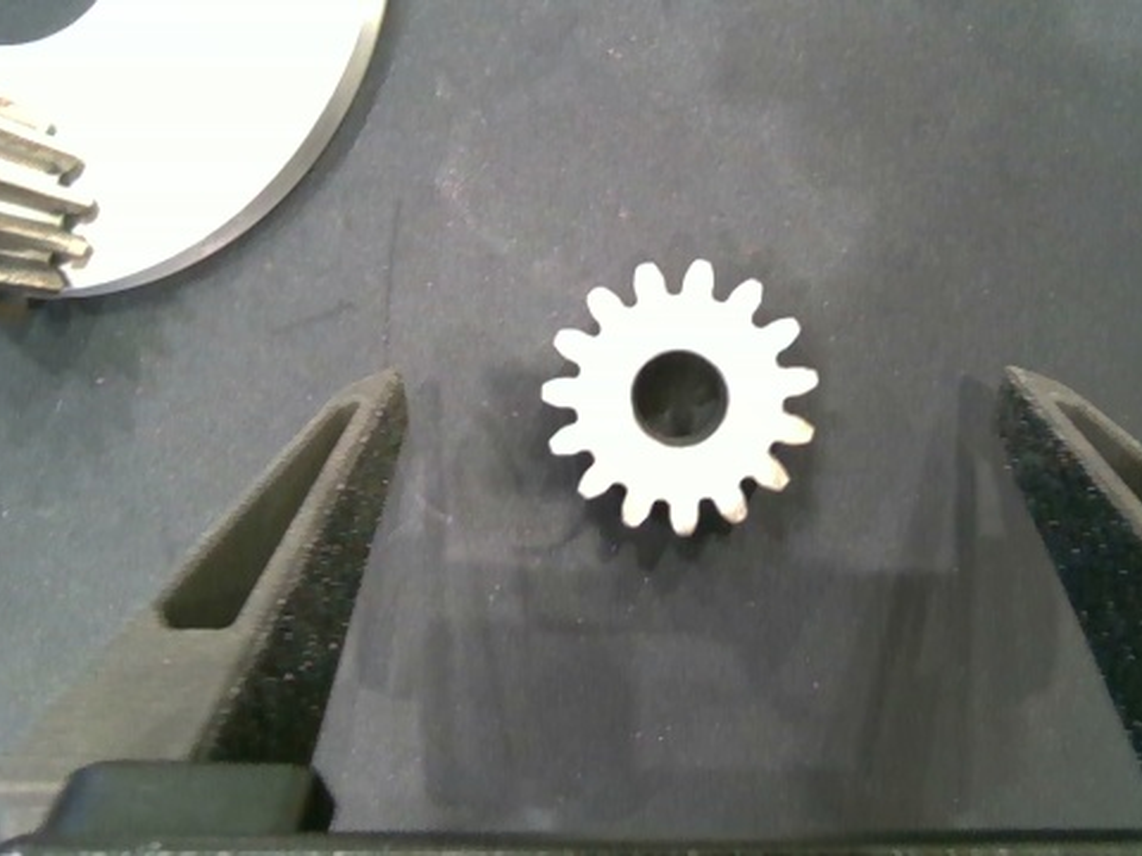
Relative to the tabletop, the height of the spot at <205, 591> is 66 millimeters.
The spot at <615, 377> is 23 millimeters above the tabletop.
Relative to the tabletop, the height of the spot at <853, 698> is 0 millimeters.
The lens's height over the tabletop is 144 millimeters.
